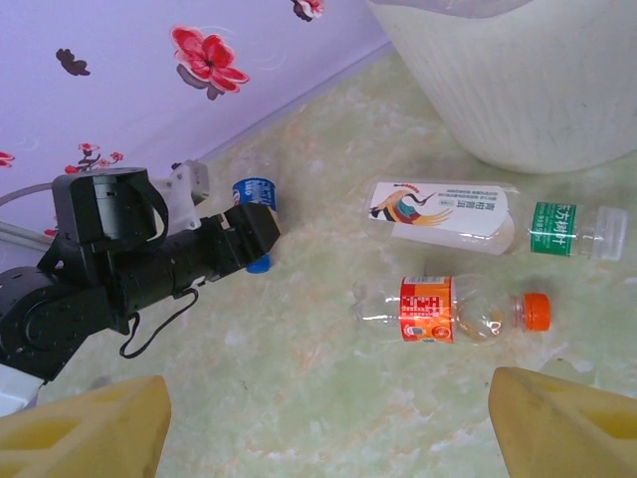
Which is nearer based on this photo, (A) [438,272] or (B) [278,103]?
(A) [438,272]

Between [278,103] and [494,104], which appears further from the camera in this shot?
[278,103]

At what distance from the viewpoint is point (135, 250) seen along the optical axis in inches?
12.59

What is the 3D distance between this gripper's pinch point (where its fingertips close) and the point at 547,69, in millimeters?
227

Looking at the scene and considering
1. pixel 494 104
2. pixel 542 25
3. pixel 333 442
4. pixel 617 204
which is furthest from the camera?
pixel 333 442

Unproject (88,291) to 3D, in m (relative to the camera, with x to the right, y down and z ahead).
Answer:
(-0.172, 0.038, 0.283)

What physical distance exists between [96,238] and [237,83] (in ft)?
1.185

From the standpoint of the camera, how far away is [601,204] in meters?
0.321

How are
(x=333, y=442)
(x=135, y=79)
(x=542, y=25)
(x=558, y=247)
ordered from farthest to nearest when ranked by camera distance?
1. (x=135, y=79)
2. (x=333, y=442)
3. (x=558, y=247)
4. (x=542, y=25)

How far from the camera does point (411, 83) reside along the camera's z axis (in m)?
0.471

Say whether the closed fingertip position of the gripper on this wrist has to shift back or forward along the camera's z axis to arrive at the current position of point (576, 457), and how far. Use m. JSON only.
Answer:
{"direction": "back", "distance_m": 0.030}

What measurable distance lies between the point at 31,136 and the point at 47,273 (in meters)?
0.438

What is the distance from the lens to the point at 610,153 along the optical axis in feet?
1.051

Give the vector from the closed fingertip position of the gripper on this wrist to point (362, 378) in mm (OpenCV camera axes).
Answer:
(39, 101, 290)

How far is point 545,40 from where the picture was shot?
0.199 meters

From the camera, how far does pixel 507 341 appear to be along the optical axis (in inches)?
12.84

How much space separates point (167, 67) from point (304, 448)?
1.670 feet

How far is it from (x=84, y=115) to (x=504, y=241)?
604 millimetres

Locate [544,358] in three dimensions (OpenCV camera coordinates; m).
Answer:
(0.179, 0.096, 0.308)

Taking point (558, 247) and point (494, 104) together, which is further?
point (558, 247)

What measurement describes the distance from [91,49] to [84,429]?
0.569 metres

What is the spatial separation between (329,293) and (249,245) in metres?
0.106

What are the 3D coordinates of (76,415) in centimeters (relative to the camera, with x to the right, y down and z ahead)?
(-4.6, 3.3, 7.2)

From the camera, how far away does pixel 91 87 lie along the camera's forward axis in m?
0.541

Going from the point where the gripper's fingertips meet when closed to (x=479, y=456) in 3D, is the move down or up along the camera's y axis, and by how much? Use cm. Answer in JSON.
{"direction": "down", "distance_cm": 13.9}

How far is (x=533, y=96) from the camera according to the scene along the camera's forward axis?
0.816 feet

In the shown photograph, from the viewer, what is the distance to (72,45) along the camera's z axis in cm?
48.6
